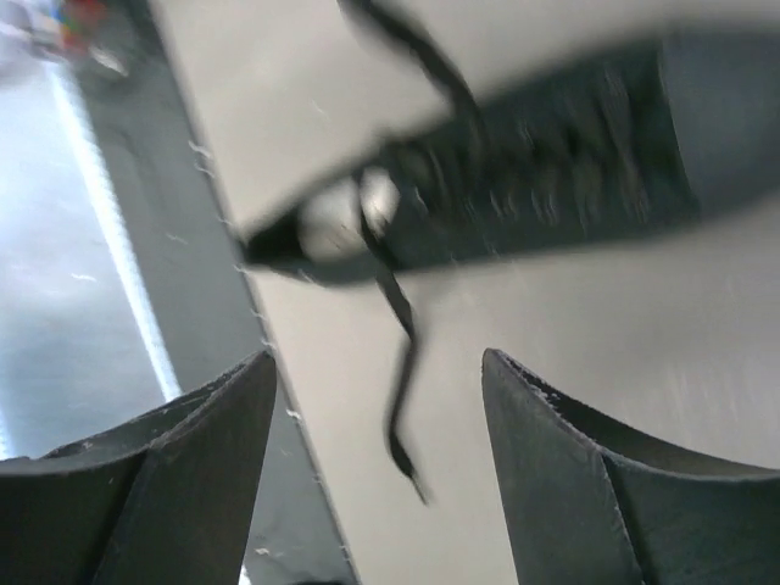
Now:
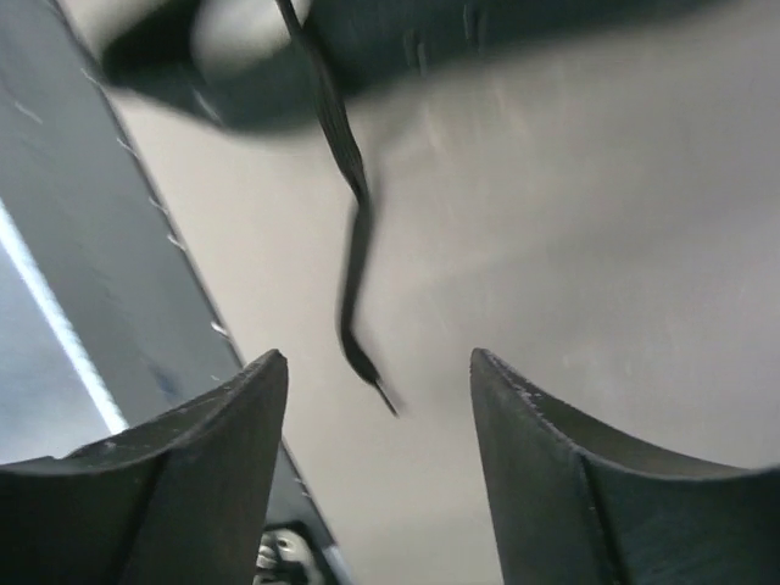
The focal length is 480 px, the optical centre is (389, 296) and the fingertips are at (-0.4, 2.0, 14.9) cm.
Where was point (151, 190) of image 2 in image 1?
[253, 304]
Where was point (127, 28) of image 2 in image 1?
[265, 228]
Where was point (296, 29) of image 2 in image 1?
[372, 244]
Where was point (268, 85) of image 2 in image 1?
[349, 269]
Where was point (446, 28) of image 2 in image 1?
[470, 244]
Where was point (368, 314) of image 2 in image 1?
[410, 421]
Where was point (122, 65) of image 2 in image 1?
[260, 251]
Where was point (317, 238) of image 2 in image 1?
[375, 358]
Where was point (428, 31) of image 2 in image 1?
[457, 245]
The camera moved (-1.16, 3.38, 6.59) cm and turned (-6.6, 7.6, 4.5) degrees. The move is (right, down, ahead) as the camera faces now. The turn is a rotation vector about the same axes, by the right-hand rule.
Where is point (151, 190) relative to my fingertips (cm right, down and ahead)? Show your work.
Match in image 1: (253, 304)
Lens distortion: small
With the camera's turn undone = (253, 304) rotated by (6.6, -7.6, -4.5) degrees = (179, 261)
Shift in y = 261 - 190 = 71 px
Pixels from centre = 261 - 296 = -35 px
Depth = (focal length * move down - pixels from centre * move ahead) / shift = (480 * 3.38 - (-35) * 6.59) / 71 = (1622.4 - (-230.65)) / 71 = 1853.05 / 71 = 26.1 cm
Right of the camera ≈ -13.1 cm
Down from the camera ≈ -5.8 cm
From the fingertips = (right, down, depth) - fingertips = (-13.1, -5.8, 26.1) - (-0.4, 2.0, 14.9) = (-12.7, -7.8, 11.2) cm
Between the fingers? no
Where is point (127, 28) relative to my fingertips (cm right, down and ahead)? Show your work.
Match in image 1: (265, 228)
Lens distortion: small
With the camera's turn undone = (265, 228) rotated by (6.6, -7.6, -4.5) degrees = (183, 179)
Shift in y = 179 - 28 = 151 px
Pixels from centre = 179 - 296 = -117 px
Depth = (focal length * move down - pixels from centre * move ahead) / shift = (480 * 3.38 - (-117) * 6.59) / 151 = (1622.4 - (-771.03)) / 151 = 2393.43 / 151 = 15.9 cm
Right of the camera ≈ -8.9 cm
Down from the camera ≈ -9.1 cm
From the fingertips = (right, down, depth) - fingertips = (-8.9, -9.1, 15.9) - (-0.4, 2.0, 14.9) = (-8.5, -11.1, 1.0) cm
Between the fingers? no
